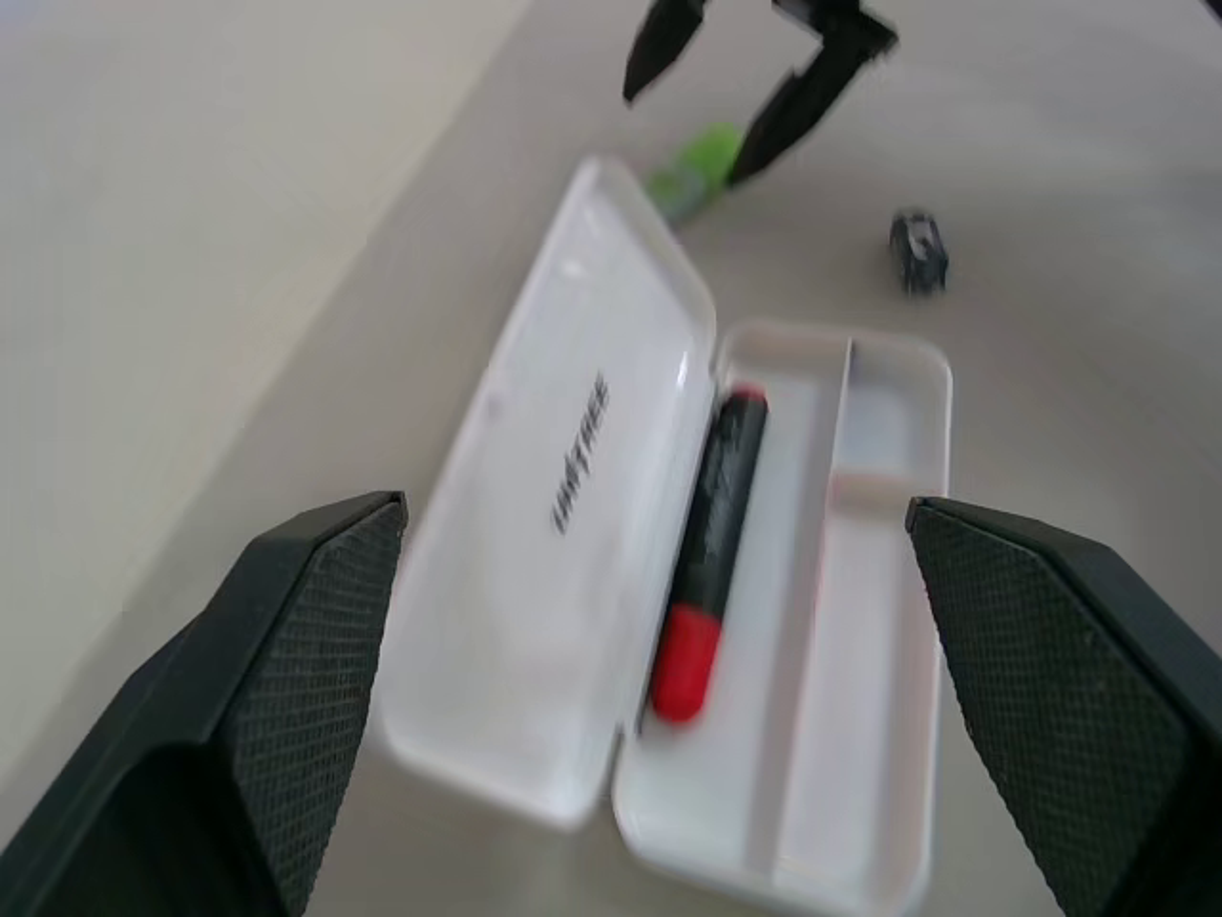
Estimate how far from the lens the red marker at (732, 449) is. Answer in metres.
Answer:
It's roughly 0.268 m from the lens.
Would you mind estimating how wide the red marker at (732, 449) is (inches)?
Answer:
It's about 0.7 in across.
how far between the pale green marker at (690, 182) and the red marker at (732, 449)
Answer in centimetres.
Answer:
Roughly 15.7 cm.
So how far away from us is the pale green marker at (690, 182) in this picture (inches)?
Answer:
That's 14.1 in.
